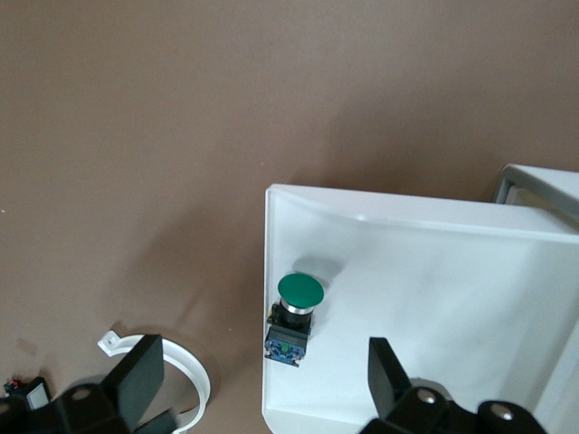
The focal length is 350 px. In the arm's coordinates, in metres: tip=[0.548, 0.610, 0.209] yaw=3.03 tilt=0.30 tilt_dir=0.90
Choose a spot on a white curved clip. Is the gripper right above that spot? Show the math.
White curved clip: at (111, 343)
Going straight down, the gripper lands at: (303, 232)
Gap right in the picture: about -0.269 m
Gap up in the picture: about -0.210 m
Picture right, in the arm's axes = (cos(yaw), sin(yaw)) = (cos(3.03), sin(3.03)) = (-0.994, 0.111)
Picture up, in the arm's axes = (-sin(yaw), cos(yaw)) = (-0.111, -0.994)
Move = gap right * picture right + gap up * picture up = -0.269 * (-0.994, 0.111) + (-0.210) * (-0.111, -0.994) = (0.291, 0.179) m
Goal = tip + move = (0.548, 0.610) + (0.291, 0.179) = (0.839, 0.789) m
Length of the move = sqrt(0.291^2 + 0.179^2) = 0.342 m
Lined up (within 0.02 m)? 0.342 >= 0.02, so no
